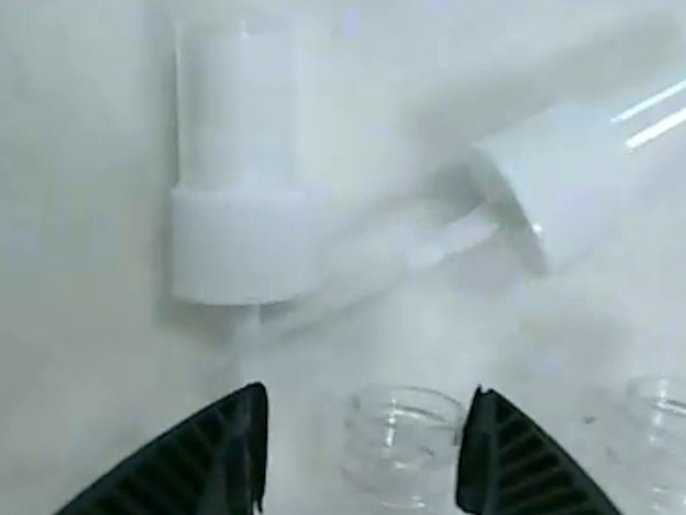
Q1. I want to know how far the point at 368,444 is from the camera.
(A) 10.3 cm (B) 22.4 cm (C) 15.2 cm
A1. (C) 15.2 cm

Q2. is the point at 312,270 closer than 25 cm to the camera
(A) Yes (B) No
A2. (A) Yes

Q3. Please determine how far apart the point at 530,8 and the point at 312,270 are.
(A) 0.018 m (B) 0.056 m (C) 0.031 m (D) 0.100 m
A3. (B) 0.056 m

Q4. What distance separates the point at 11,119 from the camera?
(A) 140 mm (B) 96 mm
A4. (A) 140 mm

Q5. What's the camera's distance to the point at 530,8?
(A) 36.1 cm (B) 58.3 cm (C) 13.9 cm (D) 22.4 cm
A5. (C) 13.9 cm

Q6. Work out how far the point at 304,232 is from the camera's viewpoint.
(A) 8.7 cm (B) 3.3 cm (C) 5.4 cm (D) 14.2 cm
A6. (D) 14.2 cm

